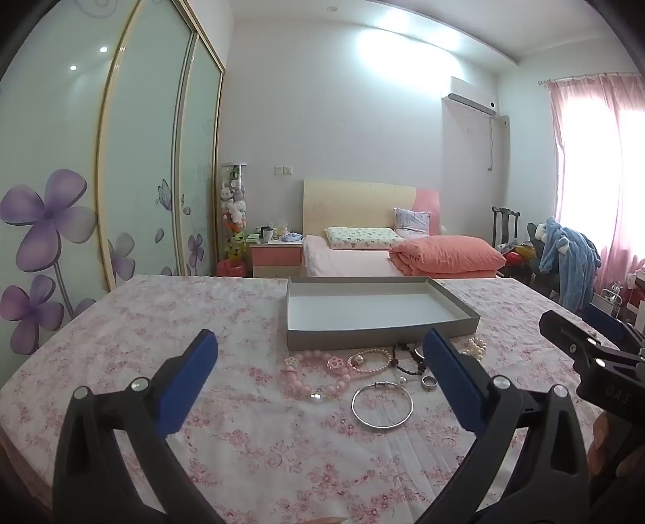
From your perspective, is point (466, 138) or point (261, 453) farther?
point (466, 138)

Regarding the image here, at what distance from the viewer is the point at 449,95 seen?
2075 mm

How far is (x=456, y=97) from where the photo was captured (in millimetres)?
2072

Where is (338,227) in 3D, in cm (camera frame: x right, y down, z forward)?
(16.4, -35.0, 240.5)

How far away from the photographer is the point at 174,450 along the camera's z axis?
15.0cm

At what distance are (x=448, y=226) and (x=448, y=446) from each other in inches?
113.48

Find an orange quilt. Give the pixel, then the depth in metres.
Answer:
(448, 256), 1.329 metres

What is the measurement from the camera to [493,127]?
2.319 m

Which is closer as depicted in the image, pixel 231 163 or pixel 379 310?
pixel 379 310

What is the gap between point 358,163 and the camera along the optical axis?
2329 mm

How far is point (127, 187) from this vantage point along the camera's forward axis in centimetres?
88.3

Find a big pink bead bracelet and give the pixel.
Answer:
[311,373]

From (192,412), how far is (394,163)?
262.9 cm

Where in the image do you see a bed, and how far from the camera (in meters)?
(355, 258), 1.816 meters

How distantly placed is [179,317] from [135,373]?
158mm

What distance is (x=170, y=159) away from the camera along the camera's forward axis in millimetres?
1280

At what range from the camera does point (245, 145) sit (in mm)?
2149

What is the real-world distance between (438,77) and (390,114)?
0.937 metres

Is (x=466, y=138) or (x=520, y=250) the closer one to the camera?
(x=520, y=250)

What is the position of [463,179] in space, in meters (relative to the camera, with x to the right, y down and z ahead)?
(1.692, -0.991, 2.494)
